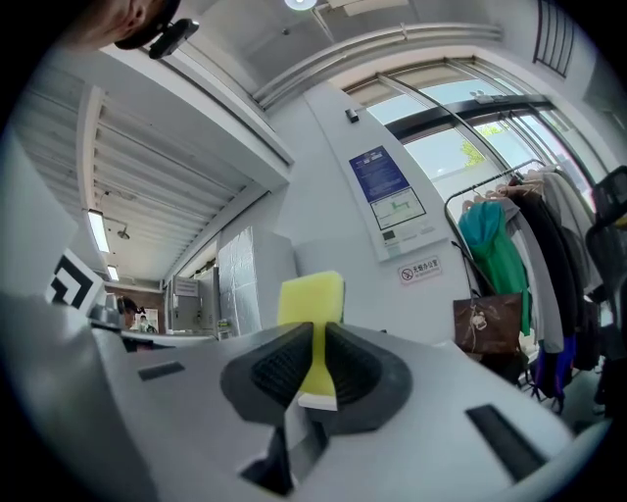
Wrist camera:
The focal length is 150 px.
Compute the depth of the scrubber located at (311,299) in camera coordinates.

Roughly 12.3cm.

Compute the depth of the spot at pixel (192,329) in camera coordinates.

Roughly 88.8cm.

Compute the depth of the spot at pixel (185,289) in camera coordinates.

Roughly 93.1cm.

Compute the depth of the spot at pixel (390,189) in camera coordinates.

Roughly 89.1cm.

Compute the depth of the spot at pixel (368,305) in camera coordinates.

Roughly 84.3cm.

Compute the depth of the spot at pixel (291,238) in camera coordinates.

Roughly 125.3cm.

